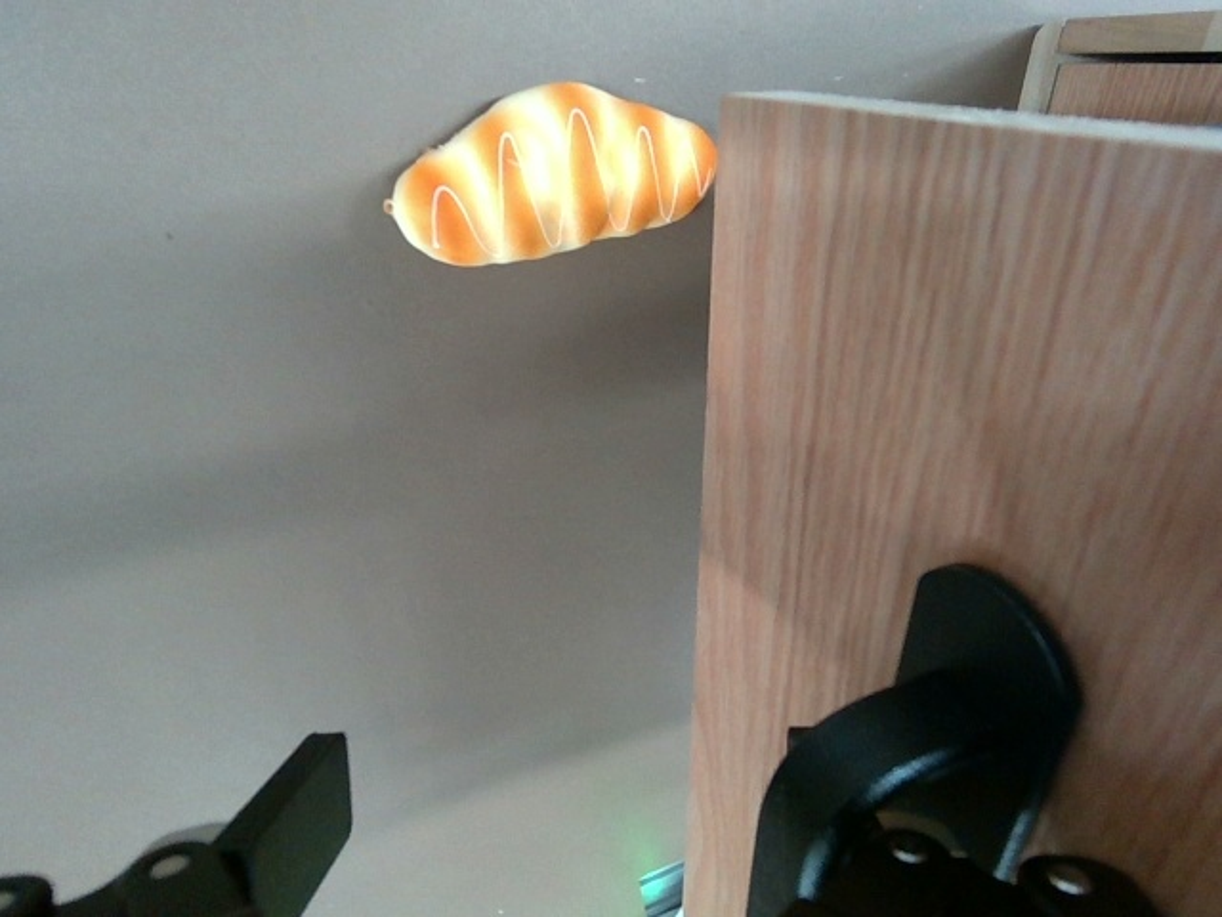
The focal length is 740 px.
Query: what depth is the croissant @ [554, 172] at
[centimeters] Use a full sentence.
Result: The distance between the lens and the croissant @ [554, 172] is 27.6 cm.
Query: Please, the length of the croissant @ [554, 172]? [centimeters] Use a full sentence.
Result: Lengthwise, the croissant @ [554, 172] comes in at around 13.5 cm.
